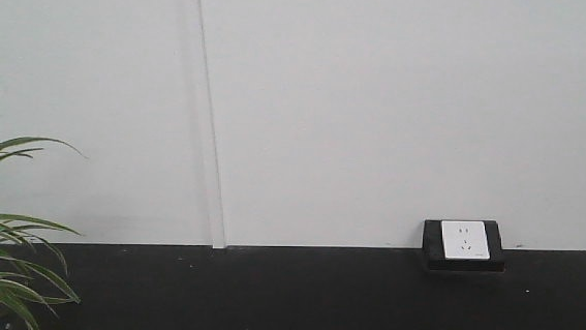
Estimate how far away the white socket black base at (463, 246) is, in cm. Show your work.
Endpoints: (463, 220), (463, 271)
True size ≈ 10.4 cm
Size in the image = 271 − 220 = 51 px
Focal length ≈ 510 px
Depth = focal length × true size / size in the image = 510 × 10.4 / 51 = 104.0 cm
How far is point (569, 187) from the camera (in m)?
1.022
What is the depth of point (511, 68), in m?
0.932
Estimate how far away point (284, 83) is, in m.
0.946
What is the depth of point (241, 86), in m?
0.951
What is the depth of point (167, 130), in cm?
99.4
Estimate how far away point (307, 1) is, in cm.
88.9
